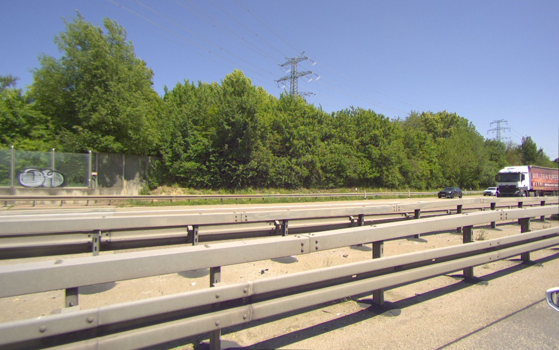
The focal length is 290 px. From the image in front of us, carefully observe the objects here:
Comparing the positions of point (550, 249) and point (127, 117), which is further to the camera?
point (127, 117)

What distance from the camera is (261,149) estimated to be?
98.6 ft

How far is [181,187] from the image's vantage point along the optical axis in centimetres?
2610

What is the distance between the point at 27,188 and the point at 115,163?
15347mm

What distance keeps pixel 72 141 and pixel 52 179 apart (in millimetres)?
14366

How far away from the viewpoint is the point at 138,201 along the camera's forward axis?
20.2 m

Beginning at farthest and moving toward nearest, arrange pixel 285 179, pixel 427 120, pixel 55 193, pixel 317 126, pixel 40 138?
pixel 427 120
pixel 317 126
pixel 285 179
pixel 40 138
pixel 55 193

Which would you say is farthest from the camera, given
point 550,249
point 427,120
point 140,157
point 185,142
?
point 427,120

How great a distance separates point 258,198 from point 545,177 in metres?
39.7

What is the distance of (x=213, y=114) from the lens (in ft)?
94.9

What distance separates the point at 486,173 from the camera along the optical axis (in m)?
72.1

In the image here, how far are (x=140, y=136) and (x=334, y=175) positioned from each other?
23082mm

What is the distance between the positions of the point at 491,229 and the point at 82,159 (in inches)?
915

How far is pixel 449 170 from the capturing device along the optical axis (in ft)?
194

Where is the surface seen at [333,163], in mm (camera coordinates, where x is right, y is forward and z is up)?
(6485, 36140, 1663)

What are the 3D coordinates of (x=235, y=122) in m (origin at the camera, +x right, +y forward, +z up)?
(-4.32, 26.63, 4.84)

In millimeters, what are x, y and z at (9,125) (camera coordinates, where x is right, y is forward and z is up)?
(-20054, 21134, 3626)

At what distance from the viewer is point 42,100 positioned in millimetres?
23809

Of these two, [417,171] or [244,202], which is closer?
[244,202]

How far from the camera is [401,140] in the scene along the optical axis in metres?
55.6

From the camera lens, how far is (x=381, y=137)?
143 feet

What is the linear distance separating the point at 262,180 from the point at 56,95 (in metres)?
18.2

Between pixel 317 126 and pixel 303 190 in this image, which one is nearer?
pixel 303 190
